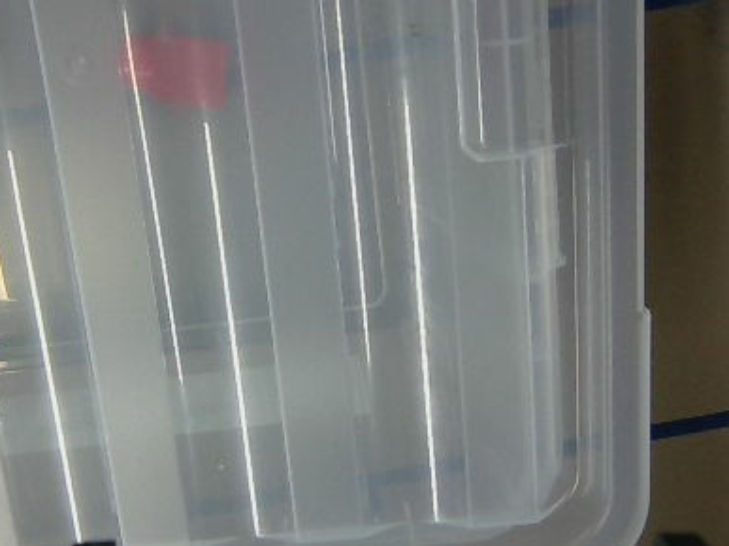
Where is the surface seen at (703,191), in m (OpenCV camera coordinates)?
(0.179, -0.044, 0.473)

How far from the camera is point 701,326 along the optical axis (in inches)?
19.48

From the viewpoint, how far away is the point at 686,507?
526mm

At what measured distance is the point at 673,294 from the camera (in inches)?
19.21

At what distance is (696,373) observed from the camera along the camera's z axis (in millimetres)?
503

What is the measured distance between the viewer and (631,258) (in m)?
0.28

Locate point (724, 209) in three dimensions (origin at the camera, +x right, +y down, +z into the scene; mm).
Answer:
(191, -34, 477)

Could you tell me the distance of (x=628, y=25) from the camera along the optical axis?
10.42 inches

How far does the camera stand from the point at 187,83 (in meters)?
0.35

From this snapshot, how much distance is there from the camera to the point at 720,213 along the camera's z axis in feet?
1.57

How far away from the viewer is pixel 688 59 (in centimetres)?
45.3

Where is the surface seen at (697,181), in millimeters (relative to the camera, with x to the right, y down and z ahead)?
(175, -48, 471)
